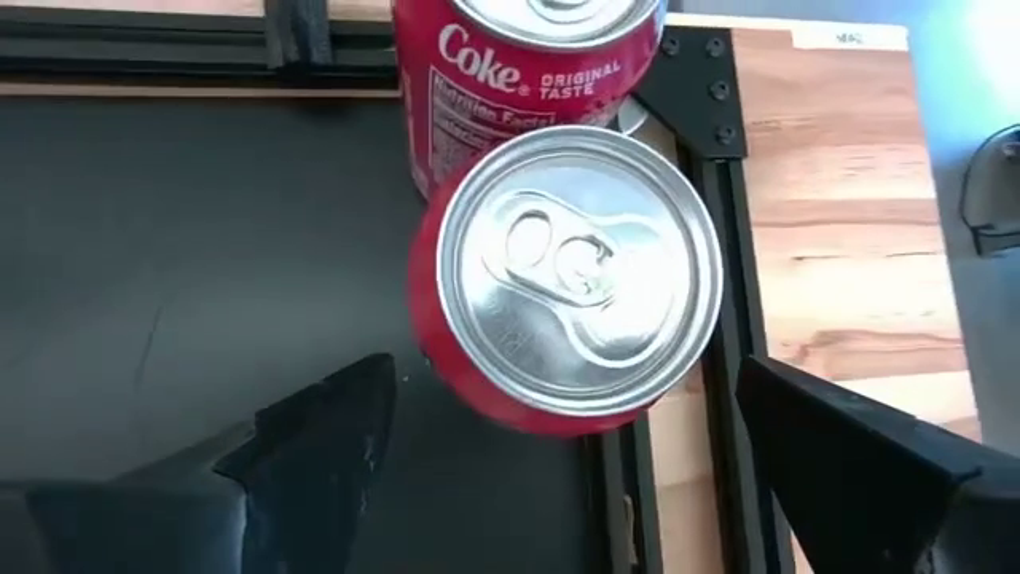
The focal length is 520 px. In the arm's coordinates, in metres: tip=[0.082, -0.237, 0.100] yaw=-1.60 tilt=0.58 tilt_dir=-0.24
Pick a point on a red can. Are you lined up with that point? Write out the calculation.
Red can: at (561, 287)
Spot straight below the gripper: (566, 376)
Error right in the image ≈ -0.003 m
Error up in the image ≈ 0.016 m
Image right, in the arm's axes = (cos(yaw), sin(yaw)) = (cos(-1.60), sin(-1.60)) = (-0.029, -1.000)
Image up, in the arm's axes = (-sin(yaw), cos(yaw)) = (1.000, -0.029)
Move = error right × image right + error up × image up = -0.003 × (-0.029, -1.000) + 0.016 × (1.000, -0.029) = (0.016, 0.003) m
Goal = tip + move = (0.082, -0.237) + (0.016, 0.003) = (0.098, -0.234) m
Length of the move = √(0.016² + 0.003²) = 0.016 m
Lined up (within 0.02 m)? 0.016 < 0.02, so yes
